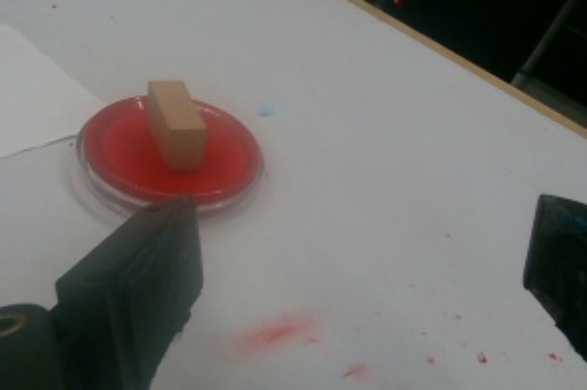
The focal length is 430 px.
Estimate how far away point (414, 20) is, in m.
1.852
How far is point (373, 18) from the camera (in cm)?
46.9
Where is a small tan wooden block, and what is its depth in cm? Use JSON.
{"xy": [176, 122], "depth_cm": 16.8}
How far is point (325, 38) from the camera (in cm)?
38.0
